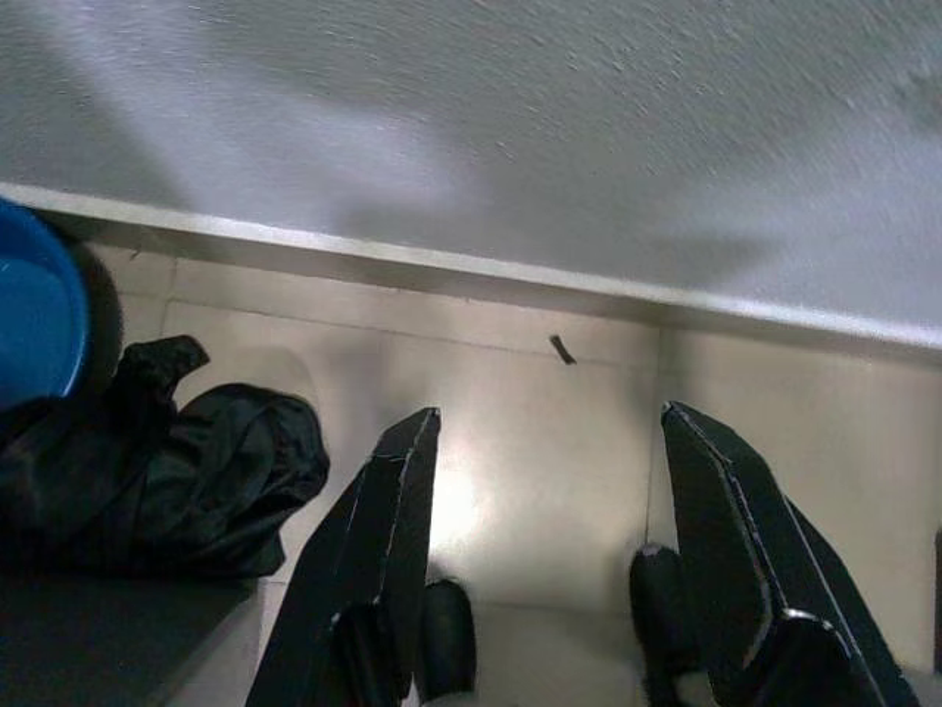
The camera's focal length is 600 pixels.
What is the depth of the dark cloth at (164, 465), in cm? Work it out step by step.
Real span ≈ 24.4 cm
Opposite edges: (164, 338), (164, 576)
Span in pixels = 576 - 338 = 238 px
Distance = focal length · real span / span in pixels = 600 · 24.4 / 238 = 61.5 cm
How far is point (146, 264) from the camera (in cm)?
67.5
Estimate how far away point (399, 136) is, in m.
0.390
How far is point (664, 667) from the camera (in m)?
0.634
